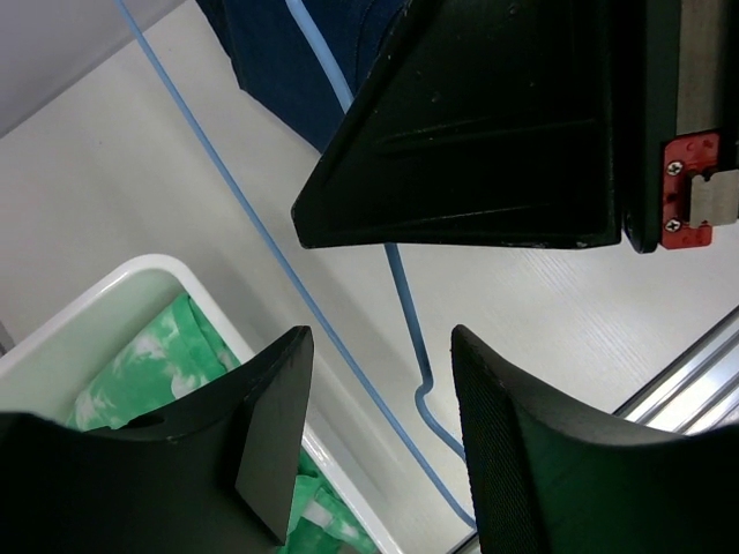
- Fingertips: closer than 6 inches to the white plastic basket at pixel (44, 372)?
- No.
